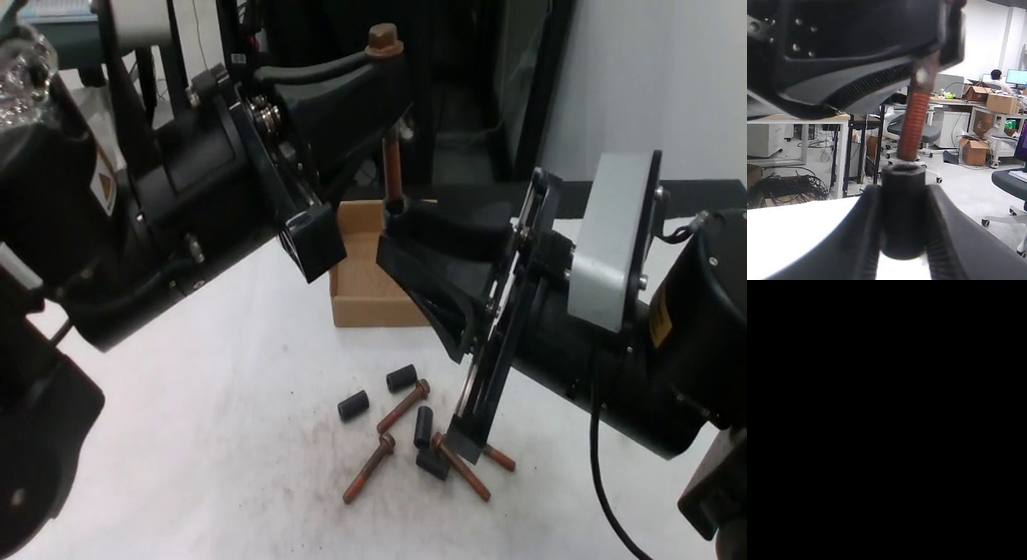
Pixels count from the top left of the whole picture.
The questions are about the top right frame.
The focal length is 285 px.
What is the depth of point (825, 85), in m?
0.126
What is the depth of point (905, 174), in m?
0.106
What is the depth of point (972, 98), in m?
3.696
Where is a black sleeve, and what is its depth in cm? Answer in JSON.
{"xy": [902, 195], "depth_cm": 10.5}
